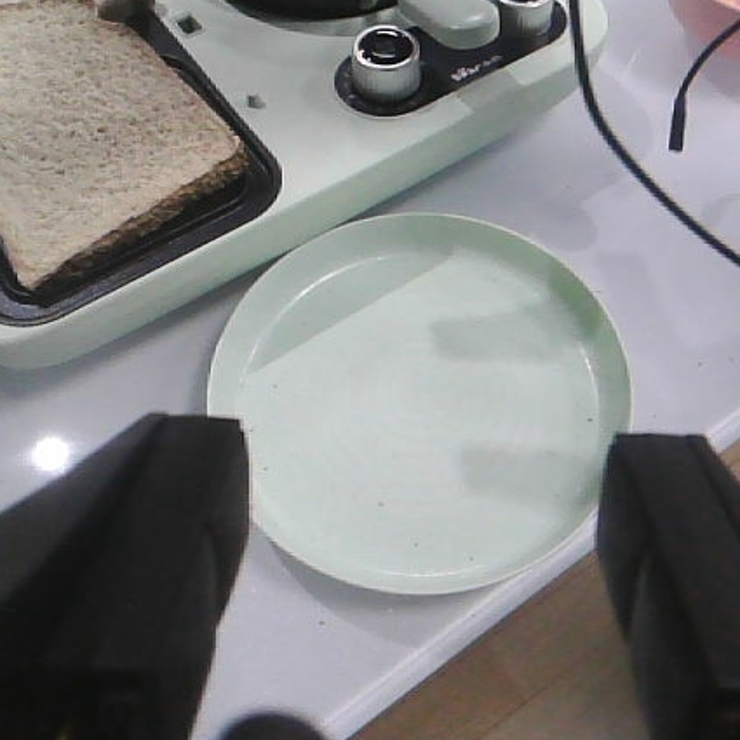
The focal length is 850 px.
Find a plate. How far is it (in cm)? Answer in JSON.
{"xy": [420, 371], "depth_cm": 39.3}
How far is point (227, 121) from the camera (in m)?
0.41
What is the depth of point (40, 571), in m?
0.08
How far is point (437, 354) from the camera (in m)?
0.40
